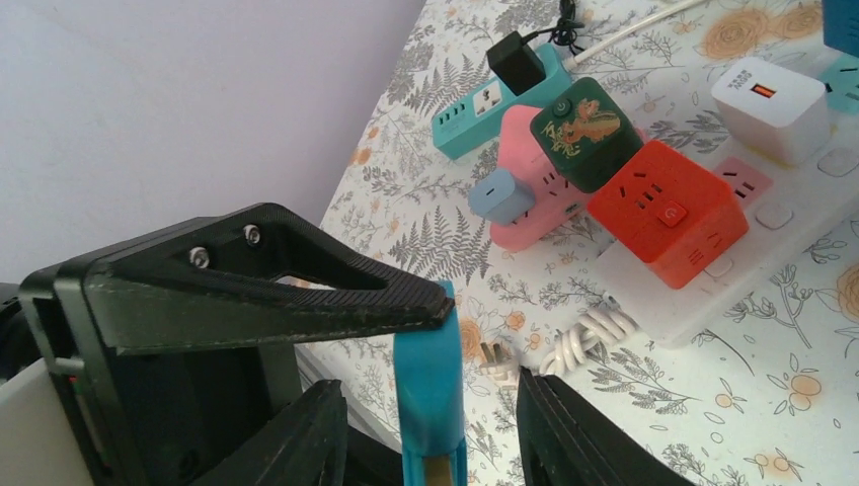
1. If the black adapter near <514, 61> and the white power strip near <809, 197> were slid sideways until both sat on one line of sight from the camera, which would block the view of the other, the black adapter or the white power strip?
the white power strip
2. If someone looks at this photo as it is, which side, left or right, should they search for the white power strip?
right
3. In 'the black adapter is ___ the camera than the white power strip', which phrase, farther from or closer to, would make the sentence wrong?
closer to
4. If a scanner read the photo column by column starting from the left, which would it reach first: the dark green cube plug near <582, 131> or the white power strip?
the dark green cube plug
